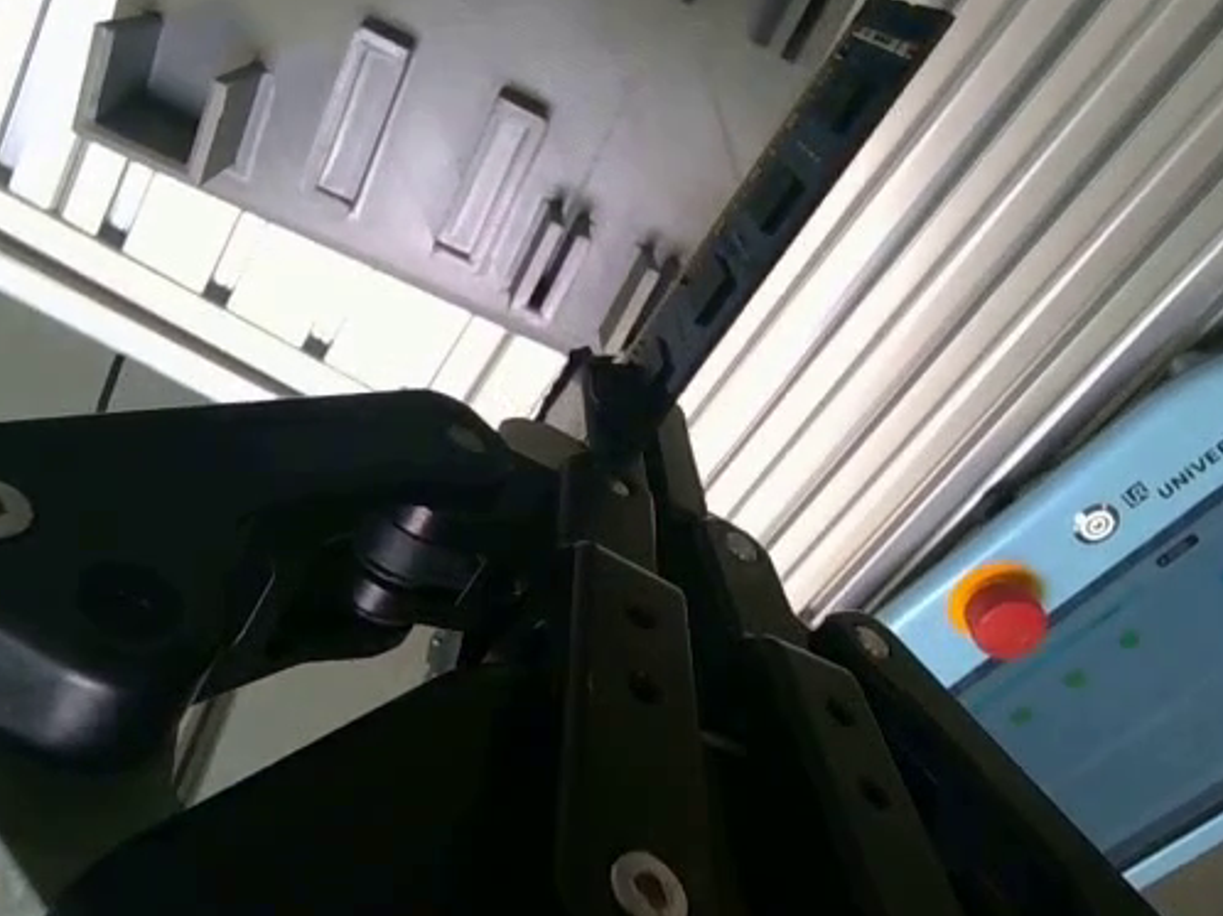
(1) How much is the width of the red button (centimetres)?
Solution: ~2.8 centimeters
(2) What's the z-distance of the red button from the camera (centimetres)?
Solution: ~37.1 centimeters
